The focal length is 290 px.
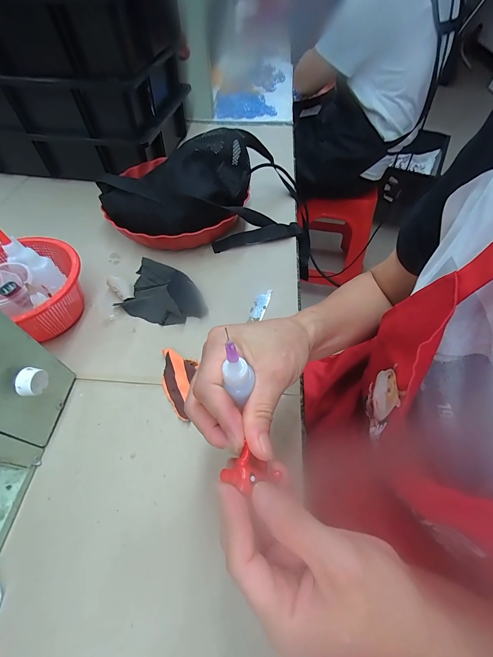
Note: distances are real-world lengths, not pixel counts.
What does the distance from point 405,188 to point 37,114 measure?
1.47 metres

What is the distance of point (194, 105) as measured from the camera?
752 mm

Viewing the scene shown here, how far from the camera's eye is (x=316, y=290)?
1.27m

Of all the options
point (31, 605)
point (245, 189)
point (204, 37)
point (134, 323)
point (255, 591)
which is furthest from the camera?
point (204, 37)

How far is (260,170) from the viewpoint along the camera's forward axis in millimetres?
528

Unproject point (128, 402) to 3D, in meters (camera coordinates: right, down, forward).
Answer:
(-0.136, 0.086, 0.335)

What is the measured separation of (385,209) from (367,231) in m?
0.46

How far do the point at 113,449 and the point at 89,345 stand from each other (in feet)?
0.47

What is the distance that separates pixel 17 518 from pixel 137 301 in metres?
0.27

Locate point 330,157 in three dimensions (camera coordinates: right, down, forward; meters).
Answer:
(0.248, -0.503, 0.856)

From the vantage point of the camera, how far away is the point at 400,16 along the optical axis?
0.69m

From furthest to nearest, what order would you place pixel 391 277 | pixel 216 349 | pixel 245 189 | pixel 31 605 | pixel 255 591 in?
1. pixel 245 189
2. pixel 391 277
3. pixel 31 605
4. pixel 216 349
5. pixel 255 591

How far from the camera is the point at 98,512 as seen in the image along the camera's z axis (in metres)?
0.28

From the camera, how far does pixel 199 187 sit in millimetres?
451

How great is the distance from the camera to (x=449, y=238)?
233 millimetres

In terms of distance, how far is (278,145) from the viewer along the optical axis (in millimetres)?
749

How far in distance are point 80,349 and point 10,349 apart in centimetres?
11.5

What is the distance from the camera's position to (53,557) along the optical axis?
0.839 ft

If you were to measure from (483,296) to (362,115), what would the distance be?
0.88 meters

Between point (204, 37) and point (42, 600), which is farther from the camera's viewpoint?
point (204, 37)

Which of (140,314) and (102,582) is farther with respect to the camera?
(140,314)

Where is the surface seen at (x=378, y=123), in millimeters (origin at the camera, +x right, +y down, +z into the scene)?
(362, -559, 793)

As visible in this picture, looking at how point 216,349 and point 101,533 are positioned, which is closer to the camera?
point 216,349
